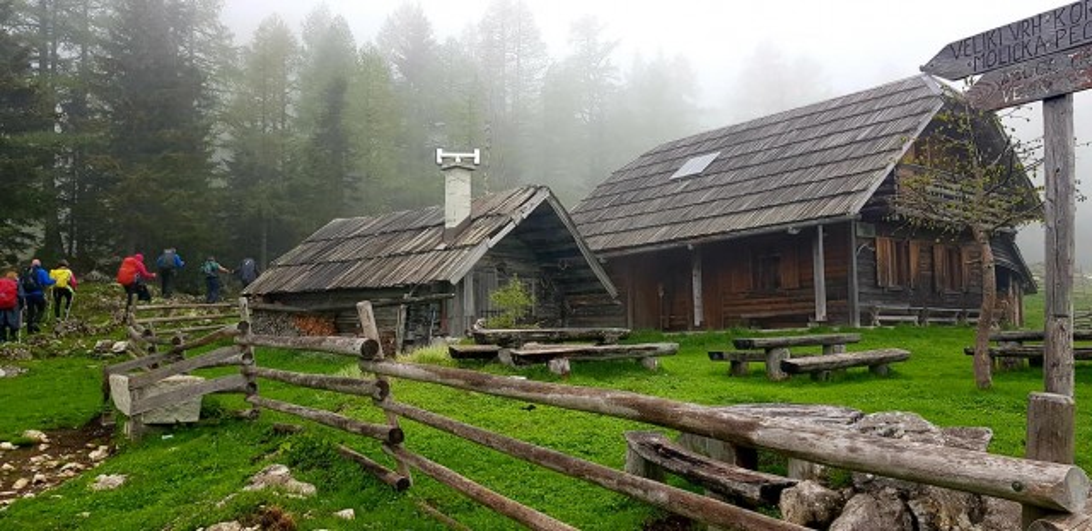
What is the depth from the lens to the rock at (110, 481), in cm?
752.3
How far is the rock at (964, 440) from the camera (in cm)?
452.7
